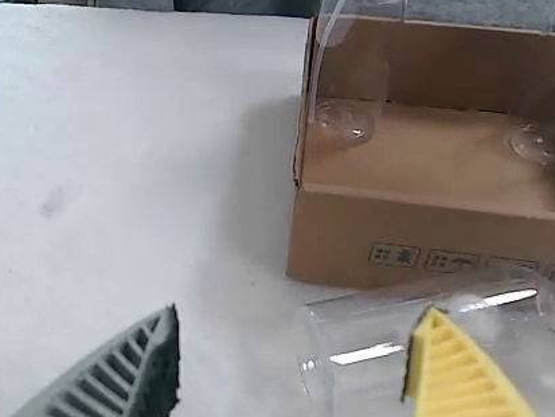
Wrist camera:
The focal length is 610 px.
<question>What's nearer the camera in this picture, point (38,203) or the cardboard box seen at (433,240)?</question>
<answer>the cardboard box seen at (433,240)</answer>
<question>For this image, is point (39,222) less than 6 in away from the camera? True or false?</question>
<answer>false</answer>
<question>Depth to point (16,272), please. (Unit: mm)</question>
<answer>roughly 288 mm</answer>
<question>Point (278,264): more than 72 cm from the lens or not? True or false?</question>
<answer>false</answer>
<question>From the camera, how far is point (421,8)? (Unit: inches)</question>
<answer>roughly 19 in</answer>
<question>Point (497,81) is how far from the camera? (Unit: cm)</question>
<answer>roughly 39 cm</answer>
